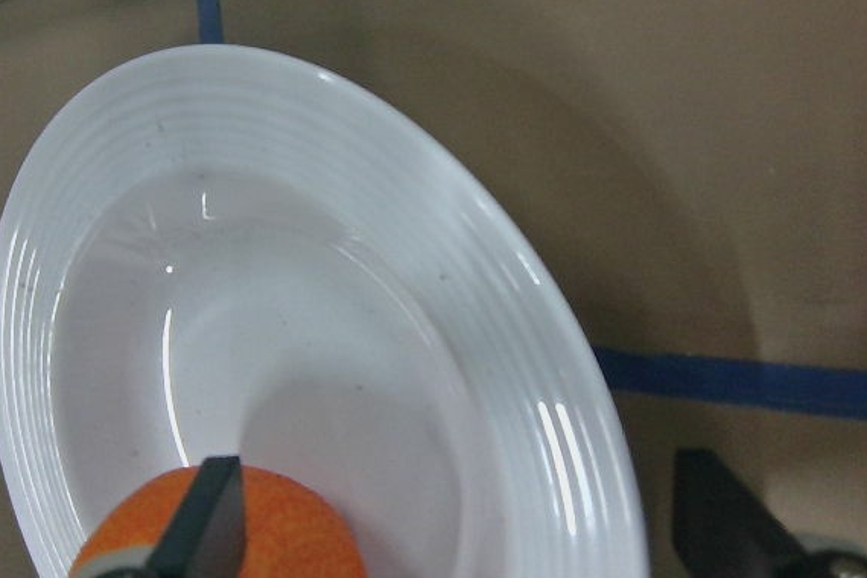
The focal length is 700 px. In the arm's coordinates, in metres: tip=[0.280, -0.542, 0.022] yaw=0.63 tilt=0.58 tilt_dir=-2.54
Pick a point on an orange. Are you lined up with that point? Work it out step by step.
Orange: at (298, 539)
Spot straight below the gripper: (471, 459)
Gap right in the picture: about -0.038 m
Gap up in the picture: about -0.021 m
Picture right, in the arm's axes = (cos(yaw), sin(yaw)) = (cos(0.63), sin(0.63)) = (0.808, 0.589)
Picture up, in the arm's axes = (-sin(yaw), cos(yaw)) = (-0.589, 0.808)
Move = gap right * picture right + gap up * picture up = -0.038 * (0.808, 0.589) + (-0.021) * (-0.589, 0.808) = (-0.018, -0.039) m
Target = tip + move = (0.280, -0.542) + (-0.018, -0.039) = (0.262, -0.581) m
Length of the move = sqrt((-0.018)^2 + (-0.039)^2) = 0.043 m
Lined up (within 0.02 m)? 0.043 >= 0.02, so no
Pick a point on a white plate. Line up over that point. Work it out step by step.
White plate: at (248, 265)
Spot straight below the gripper: (471, 459)
Gap right in the picture: about -0.072 m
Gap up in the picture: about 0.042 m
Picture right, in the arm's axes = (cos(yaw), sin(yaw)) = (cos(0.63), sin(0.63)) = (0.808, 0.589)
Picture up, in the arm's axes = (-sin(yaw), cos(yaw)) = (-0.589, 0.808)
Move = gap right * picture right + gap up * picture up = -0.072 * (0.808, 0.589) + 0.042 * (-0.589, 0.808) = (-0.083, -0.008) m
Target = tip + move = (0.280, -0.542) + (-0.083, -0.008) = (0.197, -0.550) m
Length of the move = sqrt((-0.083)^2 + (-0.008)^2) = 0.083 m
Lined up before the move (within 0.02 m)? 0.083 >= 0.02, so no
